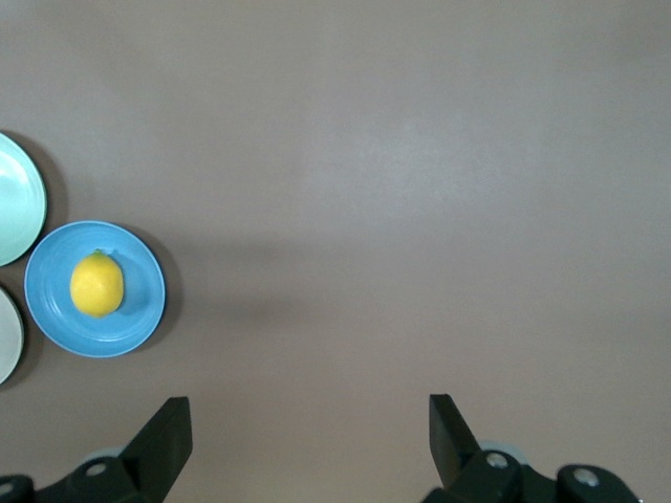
Question: If held right in front of the wrist camera, which would block less of the view, the blue plate at (x=115, y=334) or the lemon?
Answer: The lemon

Question: The blue plate at (x=115, y=334) should sit in the middle of the final image. Trimming is not allowed, only adding canvas: which side, right or left?
Answer: Left

